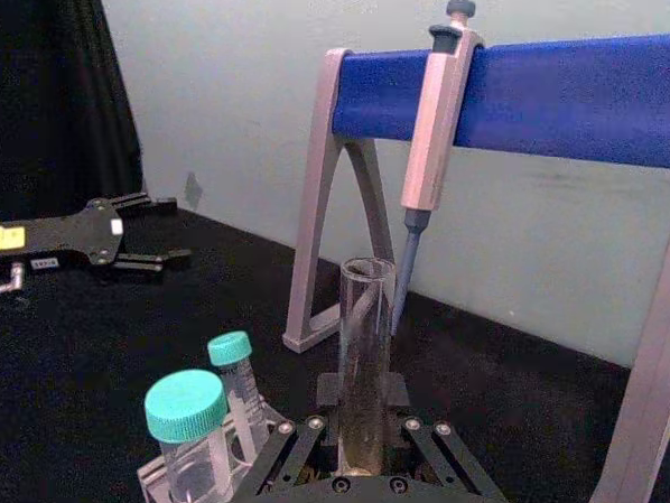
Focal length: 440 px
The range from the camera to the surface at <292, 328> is 42.9 cm.
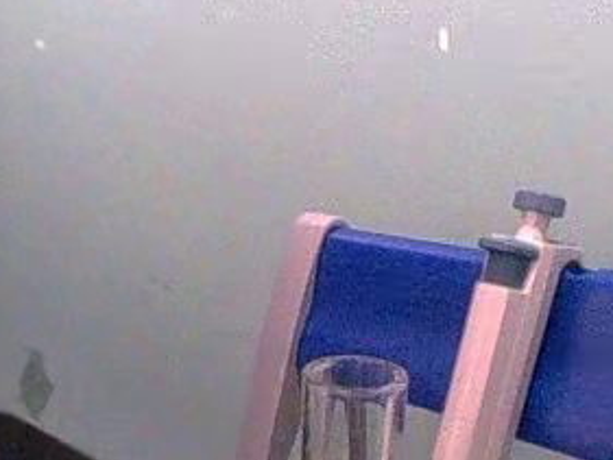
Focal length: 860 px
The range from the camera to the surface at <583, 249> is 43.2 cm.
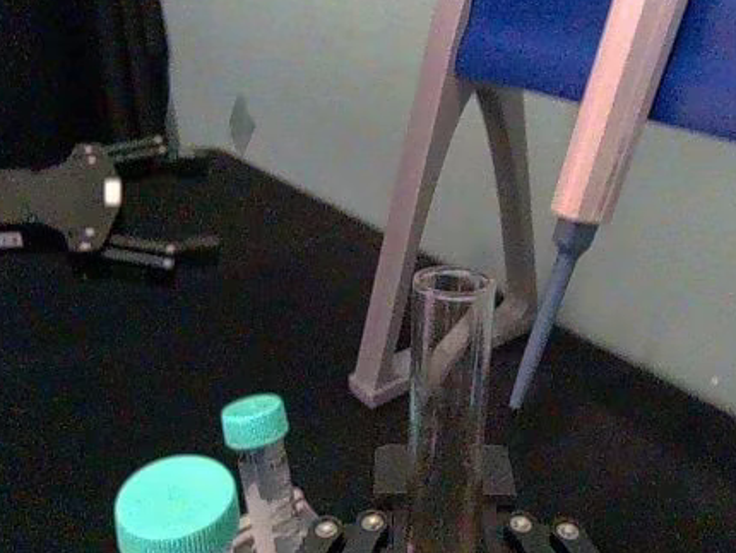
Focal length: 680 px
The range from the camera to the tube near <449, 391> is 13.1 cm.
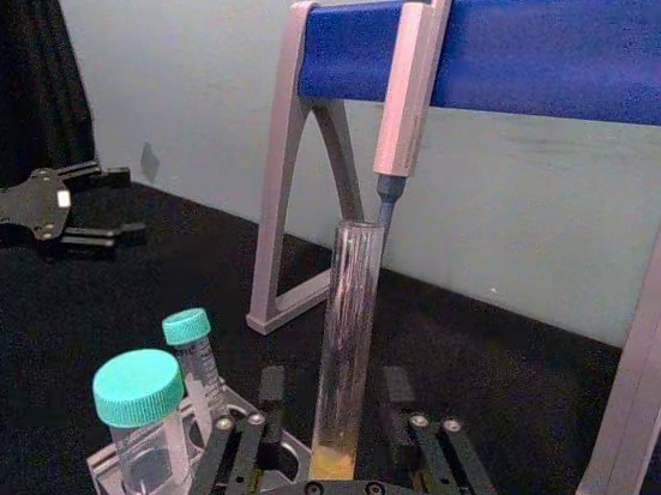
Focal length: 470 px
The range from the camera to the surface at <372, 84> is 32.8 cm.
